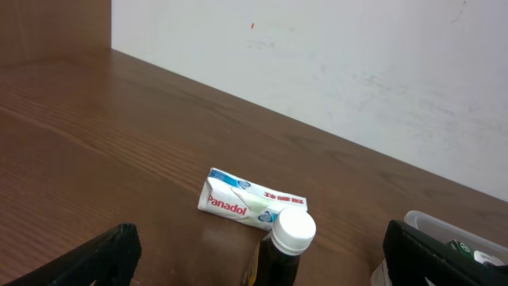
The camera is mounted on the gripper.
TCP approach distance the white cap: 6.6 centimeters
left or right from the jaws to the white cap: right
